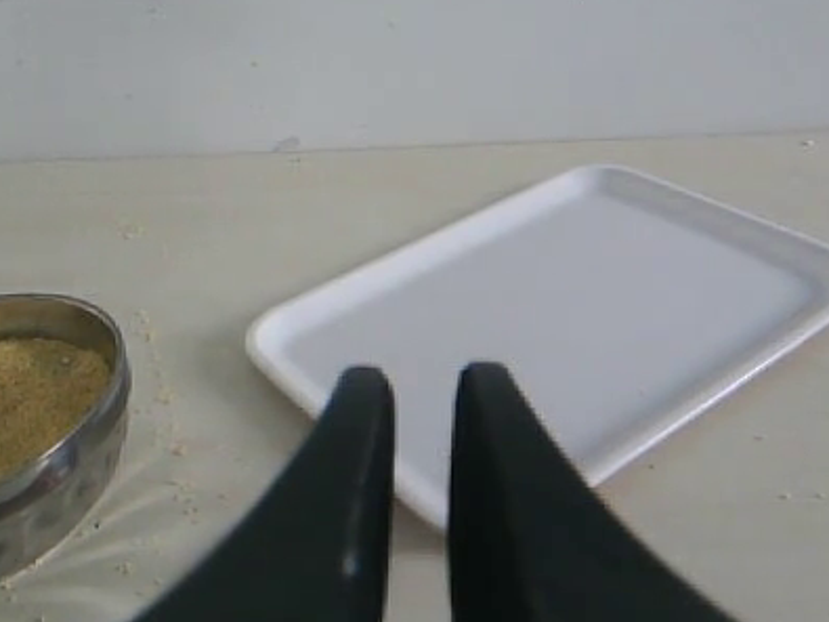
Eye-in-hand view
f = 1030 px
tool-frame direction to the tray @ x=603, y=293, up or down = down
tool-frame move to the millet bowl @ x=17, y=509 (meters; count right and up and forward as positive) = (-0.137, -0.162, 0.191)
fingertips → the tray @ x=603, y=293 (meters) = 0.412
